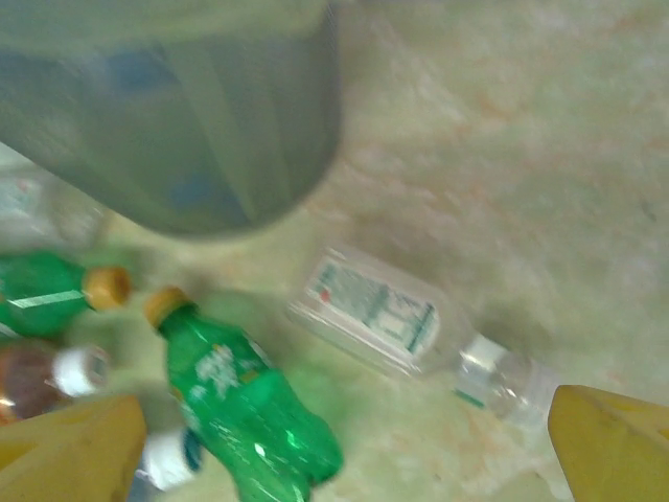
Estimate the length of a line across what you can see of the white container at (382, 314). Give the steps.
Physical size ~ 4.9 cm
Opposite edges: (411, 375), (449, 298)
Size in pixels = sqrt((449 - 411)**2 + (375 - 298)**2) = 86 px
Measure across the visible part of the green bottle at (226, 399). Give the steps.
Physical size ~ 5.5 cm
Opposite edges: (189, 426), (272, 368)
Size in pixels = sqrt((272 - 189)**2 + (426 - 368)**2) = 101 px
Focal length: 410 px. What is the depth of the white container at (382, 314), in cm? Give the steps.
Distance from the camera = focal length * physical size / size in pixels = 410 * 4.9 / 86 = 23.4 cm
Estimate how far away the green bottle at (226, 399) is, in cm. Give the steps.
Distance from the camera = focal length * physical size / size in pixels = 410 * 5.5 / 101 = 22.3 cm
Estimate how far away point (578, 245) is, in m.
0.293
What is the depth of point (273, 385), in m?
0.234
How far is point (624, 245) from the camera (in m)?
0.290
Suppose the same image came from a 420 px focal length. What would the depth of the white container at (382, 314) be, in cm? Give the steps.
Distance from the camera = focal length * physical size / size in pixels = 420 * 4.9 / 86 = 23.9 cm
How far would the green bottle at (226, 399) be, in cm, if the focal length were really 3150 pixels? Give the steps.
Distance from the camera = focal length * physical size / size in pixels = 3150 * 5.5 / 101 = 171.5 cm
